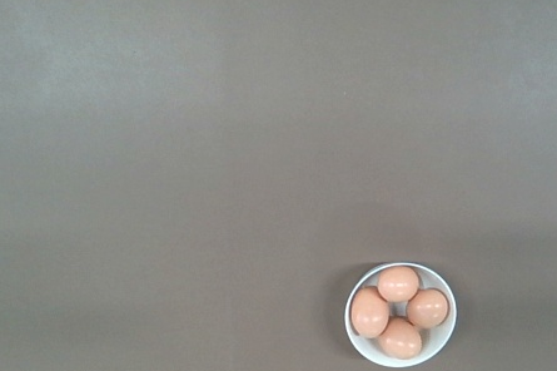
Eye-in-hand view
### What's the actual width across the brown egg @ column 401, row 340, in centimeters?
4.2cm

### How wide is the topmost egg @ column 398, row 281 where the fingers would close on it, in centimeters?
4.2cm

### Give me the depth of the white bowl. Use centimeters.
52.8cm

